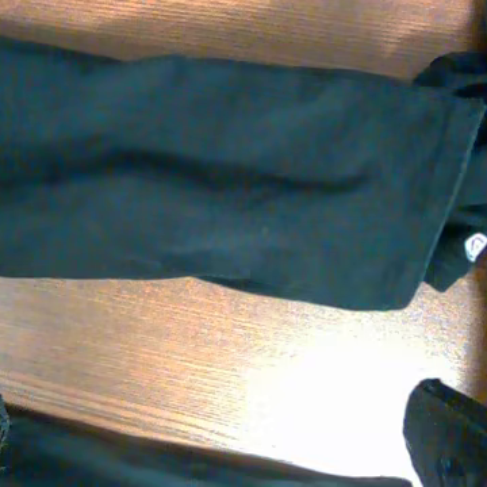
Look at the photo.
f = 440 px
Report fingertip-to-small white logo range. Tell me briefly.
My estimate: 24.0 cm.
